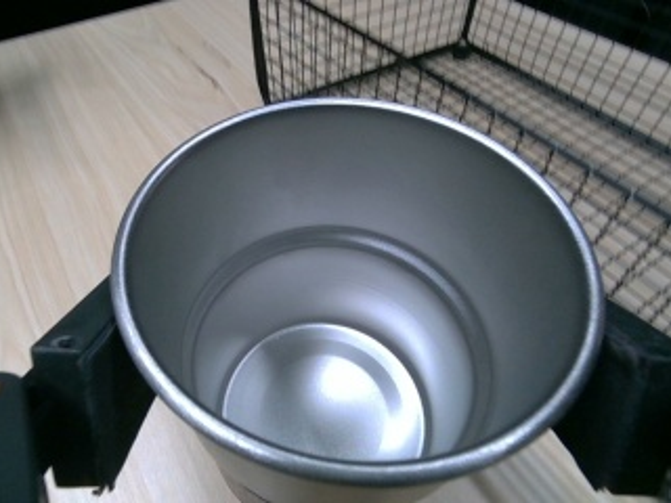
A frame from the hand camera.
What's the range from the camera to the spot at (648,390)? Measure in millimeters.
63 millimeters

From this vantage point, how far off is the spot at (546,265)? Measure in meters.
0.079 meters

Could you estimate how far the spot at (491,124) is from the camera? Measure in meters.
0.343 meters

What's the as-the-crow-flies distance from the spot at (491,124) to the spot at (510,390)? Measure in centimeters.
29.8 centimeters

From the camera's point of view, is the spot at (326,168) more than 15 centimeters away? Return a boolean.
False

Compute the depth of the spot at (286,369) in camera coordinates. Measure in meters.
0.120 meters

